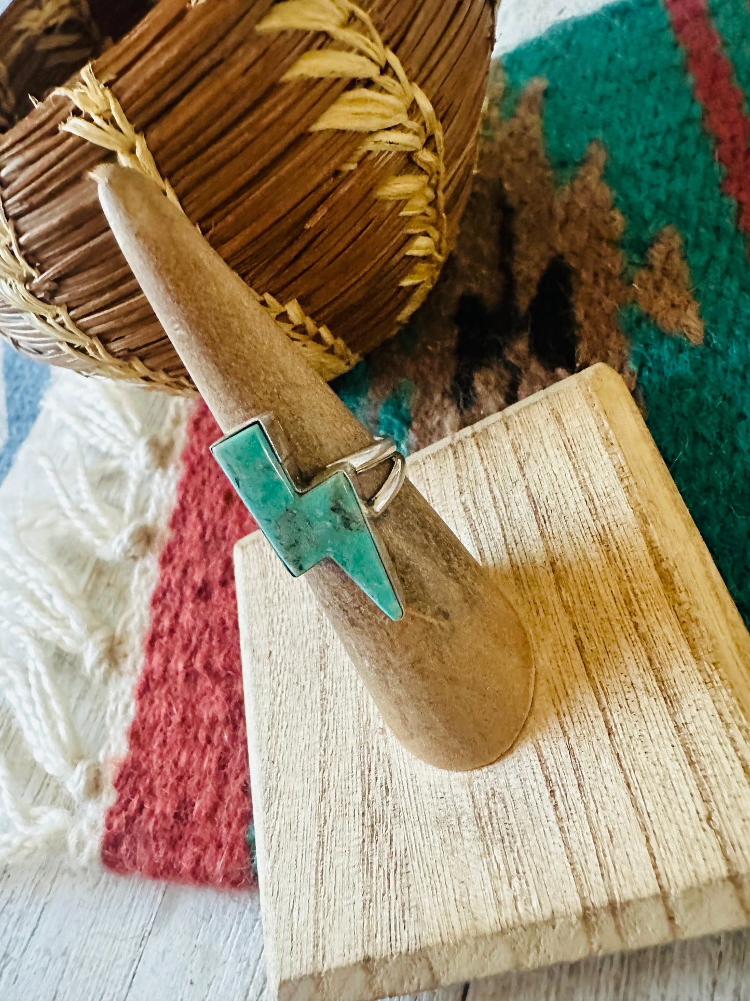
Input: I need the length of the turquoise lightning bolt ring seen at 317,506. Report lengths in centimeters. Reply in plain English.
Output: The actual length of the turquoise lightning bolt ring seen at 317,506 is close to 2.7 cm.
